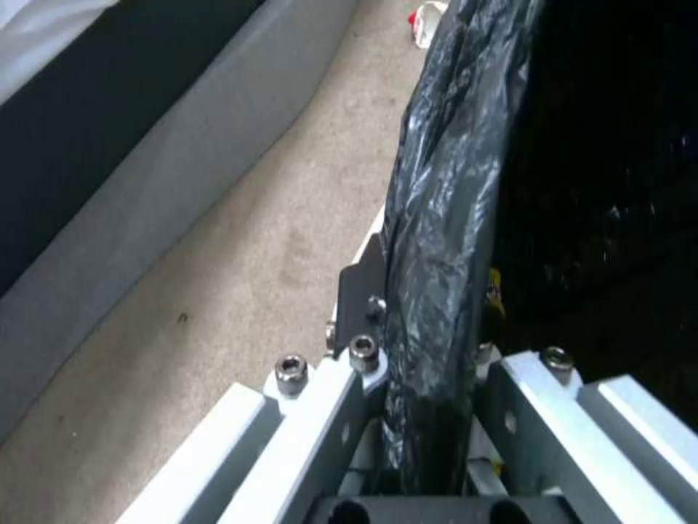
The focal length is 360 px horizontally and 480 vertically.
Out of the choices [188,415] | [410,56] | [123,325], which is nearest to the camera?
[188,415]

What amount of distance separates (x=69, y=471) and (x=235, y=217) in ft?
1.18

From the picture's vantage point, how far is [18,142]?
0.37 metres

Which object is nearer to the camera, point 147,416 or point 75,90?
point 75,90

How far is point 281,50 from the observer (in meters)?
0.65

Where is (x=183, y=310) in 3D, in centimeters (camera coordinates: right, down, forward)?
(-26.1, 5.4, 55.7)

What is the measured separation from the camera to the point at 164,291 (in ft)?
1.92

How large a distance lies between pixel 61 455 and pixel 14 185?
282 mm

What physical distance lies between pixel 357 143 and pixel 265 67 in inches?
7.65

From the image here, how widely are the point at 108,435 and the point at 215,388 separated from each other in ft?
0.51

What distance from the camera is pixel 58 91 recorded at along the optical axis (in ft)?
1.28

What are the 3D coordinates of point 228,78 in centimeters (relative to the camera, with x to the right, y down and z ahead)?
(-20.1, -23.2, 59.0)

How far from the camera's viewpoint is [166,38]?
48.8cm

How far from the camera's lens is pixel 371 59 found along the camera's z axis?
794mm

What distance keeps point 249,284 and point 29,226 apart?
267 mm

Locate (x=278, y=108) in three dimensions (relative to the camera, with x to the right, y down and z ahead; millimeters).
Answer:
(-138, -231, 696)

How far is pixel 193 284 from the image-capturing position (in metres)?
0.58

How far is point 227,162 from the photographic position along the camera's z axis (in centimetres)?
64.9

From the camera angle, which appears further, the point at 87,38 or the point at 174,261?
the point at 174,261

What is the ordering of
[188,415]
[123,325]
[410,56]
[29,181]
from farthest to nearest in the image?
[410,56], [123,325], [188,415], [29,181]

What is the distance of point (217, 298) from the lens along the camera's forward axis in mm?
556

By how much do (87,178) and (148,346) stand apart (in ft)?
0.66
